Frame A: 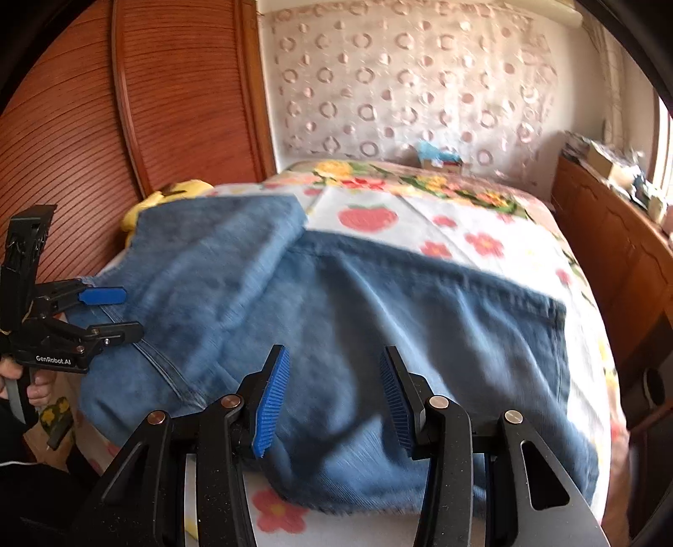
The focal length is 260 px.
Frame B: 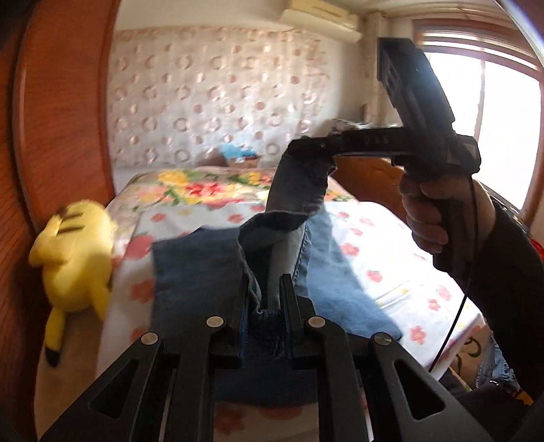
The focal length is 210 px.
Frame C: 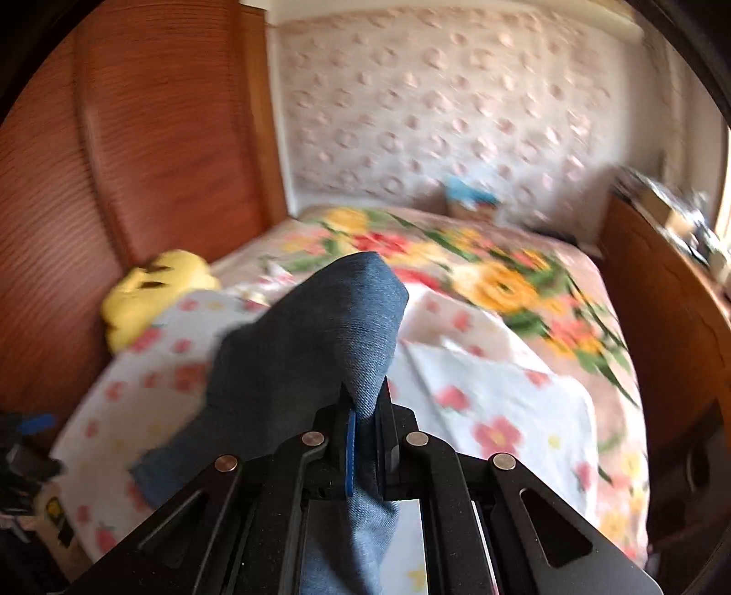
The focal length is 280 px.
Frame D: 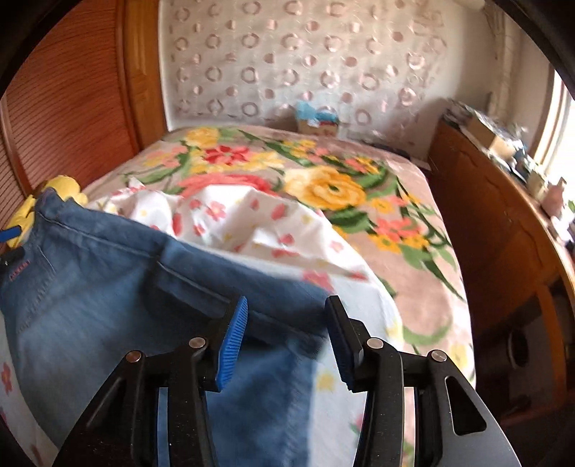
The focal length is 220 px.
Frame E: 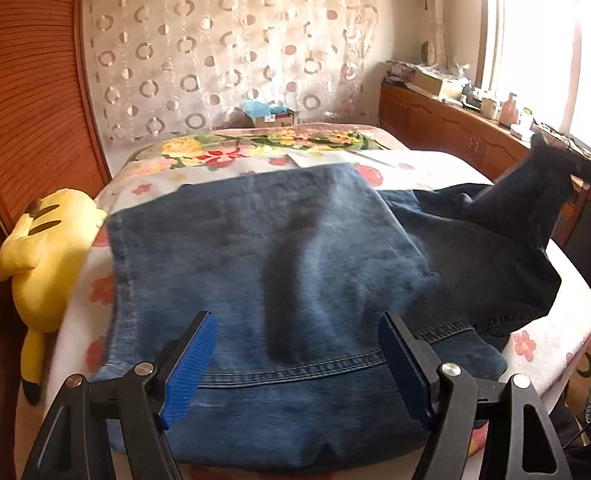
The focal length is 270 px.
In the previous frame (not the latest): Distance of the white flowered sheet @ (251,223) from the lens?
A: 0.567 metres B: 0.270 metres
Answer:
A
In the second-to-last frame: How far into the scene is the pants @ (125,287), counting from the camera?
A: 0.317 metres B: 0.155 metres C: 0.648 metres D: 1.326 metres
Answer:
B
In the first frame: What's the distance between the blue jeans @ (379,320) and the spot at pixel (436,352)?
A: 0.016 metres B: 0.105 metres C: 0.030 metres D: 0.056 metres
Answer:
D
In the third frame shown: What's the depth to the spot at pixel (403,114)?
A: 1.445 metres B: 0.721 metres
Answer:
A
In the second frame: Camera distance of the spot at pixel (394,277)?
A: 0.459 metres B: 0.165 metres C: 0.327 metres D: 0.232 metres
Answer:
C
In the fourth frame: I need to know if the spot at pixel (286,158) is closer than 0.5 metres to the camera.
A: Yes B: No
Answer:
B
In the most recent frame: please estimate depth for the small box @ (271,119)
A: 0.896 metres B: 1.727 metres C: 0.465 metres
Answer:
B
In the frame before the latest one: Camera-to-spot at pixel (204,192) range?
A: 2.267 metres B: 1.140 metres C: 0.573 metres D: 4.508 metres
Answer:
C
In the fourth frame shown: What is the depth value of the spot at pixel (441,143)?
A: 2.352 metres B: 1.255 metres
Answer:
B
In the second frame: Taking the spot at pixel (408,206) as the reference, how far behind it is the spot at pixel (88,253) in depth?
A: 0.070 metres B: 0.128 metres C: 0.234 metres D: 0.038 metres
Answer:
C
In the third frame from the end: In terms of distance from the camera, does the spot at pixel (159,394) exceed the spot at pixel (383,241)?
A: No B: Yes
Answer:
A
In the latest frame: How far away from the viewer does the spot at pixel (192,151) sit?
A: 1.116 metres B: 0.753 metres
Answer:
A
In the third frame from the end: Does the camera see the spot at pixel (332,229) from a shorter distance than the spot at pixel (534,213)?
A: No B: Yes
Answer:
B
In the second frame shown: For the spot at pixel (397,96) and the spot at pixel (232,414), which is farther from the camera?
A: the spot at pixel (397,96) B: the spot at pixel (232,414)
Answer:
B
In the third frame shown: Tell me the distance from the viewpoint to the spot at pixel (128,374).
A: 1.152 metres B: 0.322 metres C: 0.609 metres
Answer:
B
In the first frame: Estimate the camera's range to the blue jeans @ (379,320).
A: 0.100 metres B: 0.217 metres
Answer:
B
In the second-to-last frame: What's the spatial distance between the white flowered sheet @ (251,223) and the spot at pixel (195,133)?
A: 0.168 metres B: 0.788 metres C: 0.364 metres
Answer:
B
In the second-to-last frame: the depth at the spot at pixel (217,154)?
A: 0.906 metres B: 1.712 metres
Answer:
A
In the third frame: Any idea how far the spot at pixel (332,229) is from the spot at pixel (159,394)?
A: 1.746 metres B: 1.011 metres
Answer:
B
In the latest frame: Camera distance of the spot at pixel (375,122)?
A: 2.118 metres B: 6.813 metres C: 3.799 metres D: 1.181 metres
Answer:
A
